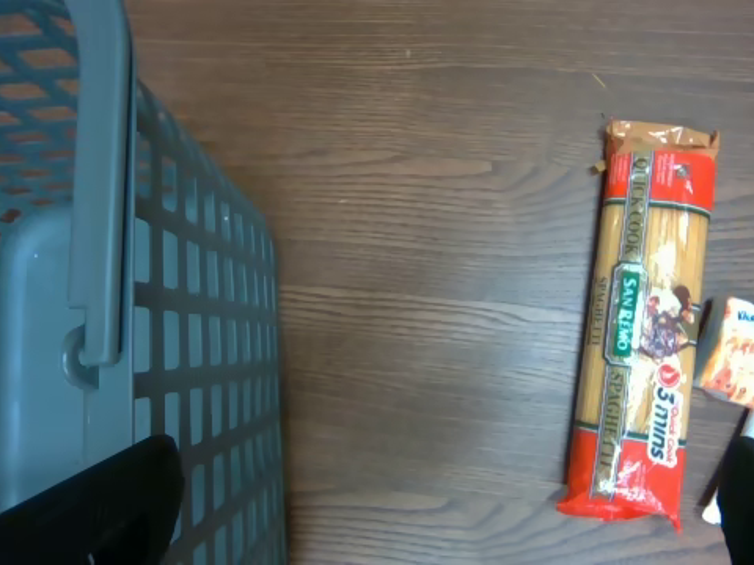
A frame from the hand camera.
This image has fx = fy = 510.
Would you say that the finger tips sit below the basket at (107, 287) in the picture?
Yep

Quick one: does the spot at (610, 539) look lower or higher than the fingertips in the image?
Lower

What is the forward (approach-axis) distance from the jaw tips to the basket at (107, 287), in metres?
0.070

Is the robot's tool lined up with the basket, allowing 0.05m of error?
Nope

